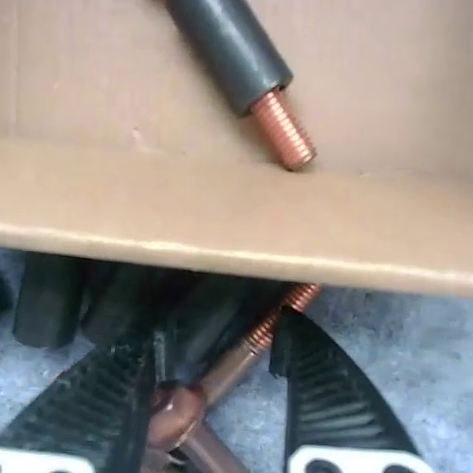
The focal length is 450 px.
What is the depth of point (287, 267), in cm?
7.7
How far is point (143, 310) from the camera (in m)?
0.13
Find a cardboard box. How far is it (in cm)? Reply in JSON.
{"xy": [95, 144], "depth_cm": 13.2}
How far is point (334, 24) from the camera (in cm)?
12.1
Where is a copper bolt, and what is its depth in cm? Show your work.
Pixel: (282, 129)
Opposite edges: (263, 96), (304, 164)
Size in the image = sqrt((304 - 263)^2 + (164 - 96)^2) = 79 px
Physical size: about 2.0 cm
Depth = focal length * physical size / size in the image = 450 * 2.0 / 79 = 11.4 cm
